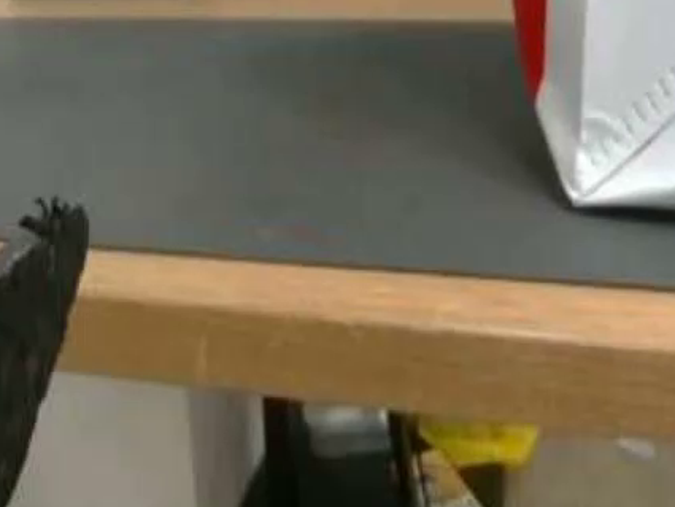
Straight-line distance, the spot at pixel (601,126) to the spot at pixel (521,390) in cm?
approx. 7.9 cm
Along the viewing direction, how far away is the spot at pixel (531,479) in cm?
approx. 146.5 cm
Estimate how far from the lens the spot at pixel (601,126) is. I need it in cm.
approx. 25.0 cm
